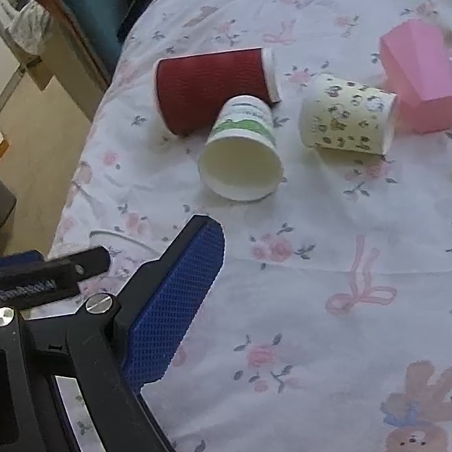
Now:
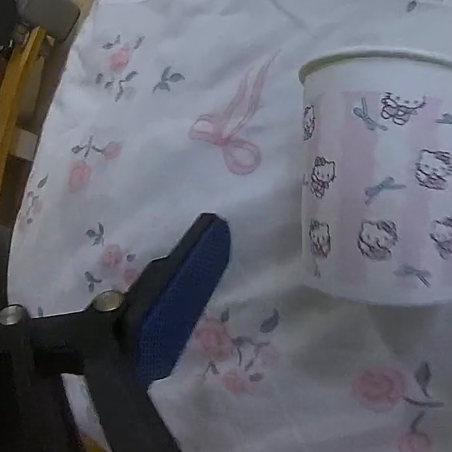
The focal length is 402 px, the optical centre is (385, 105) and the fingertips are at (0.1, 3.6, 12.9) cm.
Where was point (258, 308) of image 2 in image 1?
[193, 439]
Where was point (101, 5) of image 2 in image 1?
[65, 243]
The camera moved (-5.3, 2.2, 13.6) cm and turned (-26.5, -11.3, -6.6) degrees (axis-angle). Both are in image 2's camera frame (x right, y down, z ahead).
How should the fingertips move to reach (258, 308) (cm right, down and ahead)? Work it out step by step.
Same point in image 1: (193, 439)
Lens distortion: too large to triangulate
Depth by eye ≈ 15.1 cm
Right of the camera ≈ -5.5 cm
Down from the camera ≈ 8.8 cm
From the fingertips = (right, down, depth) - fingertips = (-5.5, 8.8, 15.1) - (0.1, 3.6, 12.9) = (-5.6, 5.2, 2.2) cm
Between the fingers? no
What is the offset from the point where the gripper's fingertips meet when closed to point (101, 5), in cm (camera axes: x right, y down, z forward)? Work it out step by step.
Same point in image 1: (65, 243)
Lens distortion: too large to triangulate
Depth by eye ≈ 24.2 cm
Right of the camera ≈ -21.5 cm
Down from the camera ≈ -7.5 cm
From the fingertips = (right, down, depth) - fingertips = (-21.5, -7.5, 24.2) - (0.1, 3.6, 12.9) = (-21.6, -11.1, 11.3) cm
Between the fingers? no
